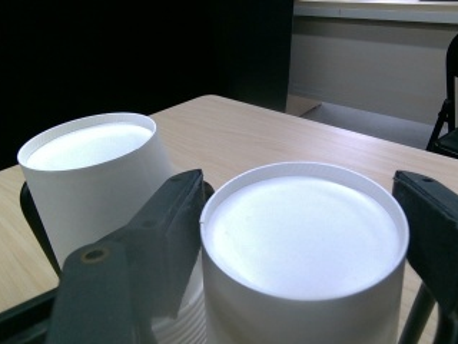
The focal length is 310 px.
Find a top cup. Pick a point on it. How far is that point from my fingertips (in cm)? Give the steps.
Where the fingertips would meet: pixel (294, 189), depth ≈ 11.2 cm
Top cup: pixel (304, 237), depth ≈ 7.6 cm
Forward = object depth - fingertip depth = 7.6 - 11.2 = -3.6 cm
Right of the fingertips ≈ -0.1 cm
Down from the fingertips ≈ 0.9 cm
Straight-line distance = √(forward² + right² + down²) = √((-3.6)² + (-0.1)² + 0.9²) = 3.7 cm
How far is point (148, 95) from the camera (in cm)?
109.9
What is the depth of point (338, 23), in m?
1.435
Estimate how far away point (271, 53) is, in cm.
132.6
